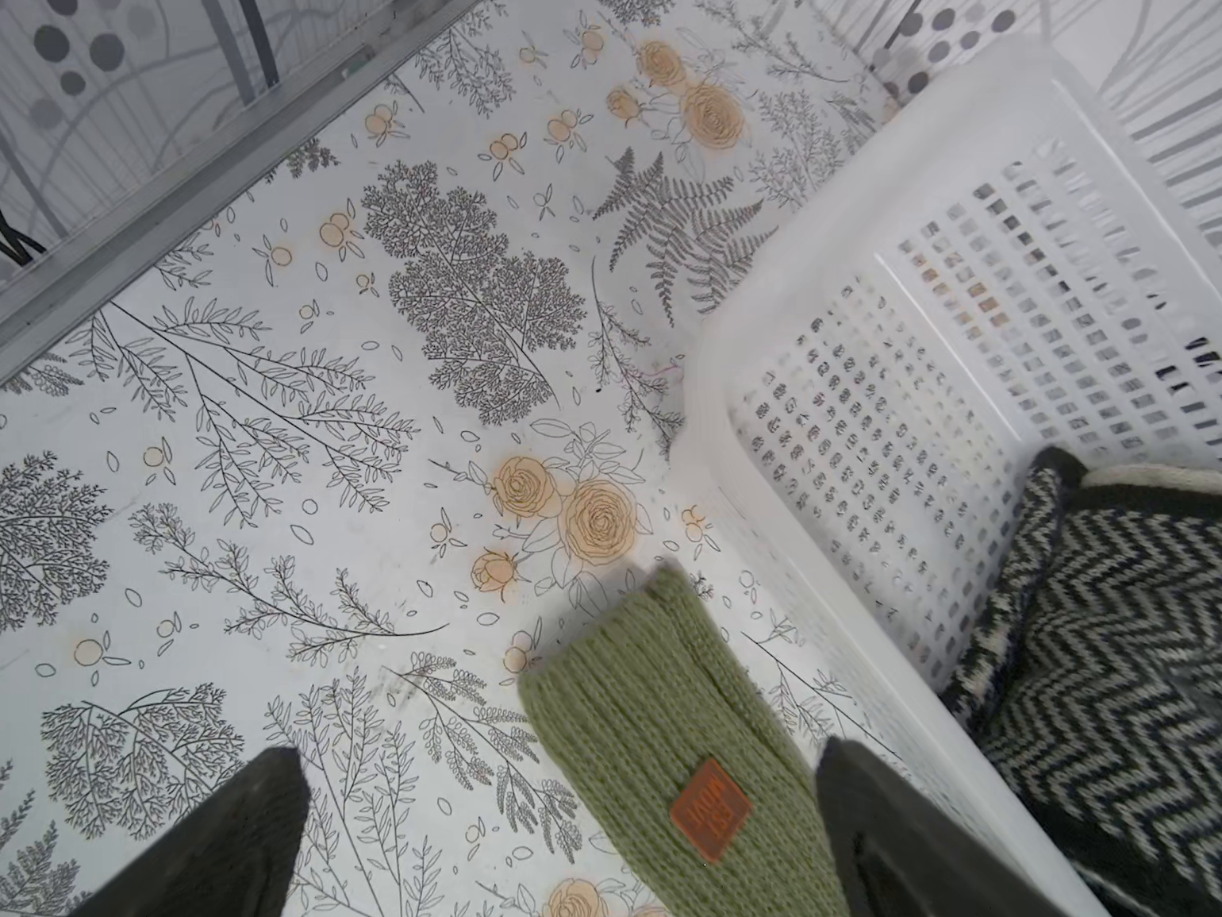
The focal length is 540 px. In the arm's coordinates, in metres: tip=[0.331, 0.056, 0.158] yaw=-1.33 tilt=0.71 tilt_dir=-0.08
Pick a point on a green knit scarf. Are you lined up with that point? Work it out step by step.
Green knit scarf: pixel (647, 699)
Where the gripper would land if lowered vertically: (464, 651)
Offset right in the image ≈ 0.084 m
Offset up in the image ≈ -0.023 m
Image right, in the arm's axes = (cos(yaw), sin(yaw)) = (cos(-1.33), sin(-1.33)) = (0.238, -0.971)
Image up, in the arm's axes = (-sin(yaw), cos(yaw)) = (0.971, 0.238)
Move = offset right × image right + offset up × image up = 0.084 × (0.238, -0.971) + (-0.023) × (0.971, 0.238) = (-0.002, -0.087) m
Target = tip + move = (0.331, 0.056) + (-0.002, -0.087) = (0.329, -0.031) m
Length of the move = √((-0.002)² + (-0.087)²) = 0.087 m
Lined up (within 0.02 m)? 0.087 ≥ 0.02, so no
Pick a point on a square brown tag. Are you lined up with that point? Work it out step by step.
Square brown tag: pixel (710, 811)
Where the gripper would land if lowered vertically: (464, 651)
Offset right in the image ≈ 0.114 m
Offset up in the image ≈ -0.069 m
Image right, in the arm's axes = (cos(yaw), sin(yaw)) = (cos(-1.33), sin(-1.33)) = (0.238, -0.971)
Image up, in the arm's axes = (-sin(yaw), cos(yaw)) = (0.971, 0.238)
Move = offset right × image right + offset up × image up = 0.114 × (0.238, -0.971) + (-0.069) × (0.971, 0.238) = (-0.040, -0.127) m
Target = tip + move = (0.331, 0.056) + (-0.040, -0.127) = (0.291, -0.071) m
Length of the move = √((-0.040)² + (-0.127)²) = 0.133 m
Lined up (within 0.02 m)? 0.133 ≥ 0.02, so no
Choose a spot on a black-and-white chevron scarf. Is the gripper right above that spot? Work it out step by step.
Black-and-white chevron scarf: pixel (1127, 689)
Where the gripper would land if lowered vertically: (464, 651)
Offset right in the image ≈ 0.279 m
Offset up in the image ≈ -0.015 m
Image right, in the arm's axes = (cos(yaw), sin(yaw)) = (cos(-1.33), sin(-1.33)) = (0.238, -0.971)
Image up, in the arm's axes = (-sin(yaw), cos(yaw)) = (0.971, 0.238)
Move = offset right × image right + offset up × image up = 0.279 × (0.238, -0.971) + (-0.015) × (0.971, 0.238) = (0.052, -0.274) m
Target = tip + move = (0.331, 0.056) + (0.052, -0.274) = (0.383, -0.218) m
Length of the move = √(0.052² + (-0.274)²) = 0.279 m
Lined up (within 0.02 m)? 0.279 ≥ 0.02, so no
